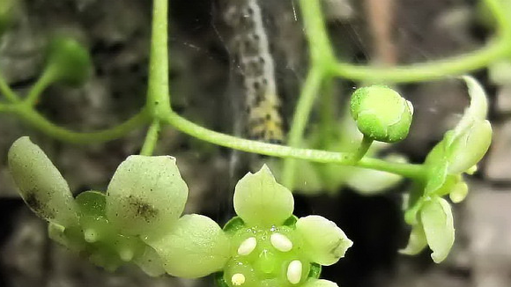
| range to the green stem at (291, 150) | 6.8 cm |
| estimated 3D distance, the flower petal at (40, 183) to the green stem at (291, 150) | 1.4 cm |
| the flower petal at (40, 183) camera distance | 6.8 cm |
| the green flower cluster at (198, 246) distance from lens | 6.8 cm |
| max dimension of the green stem at (291, 150) | 1.5 cm |
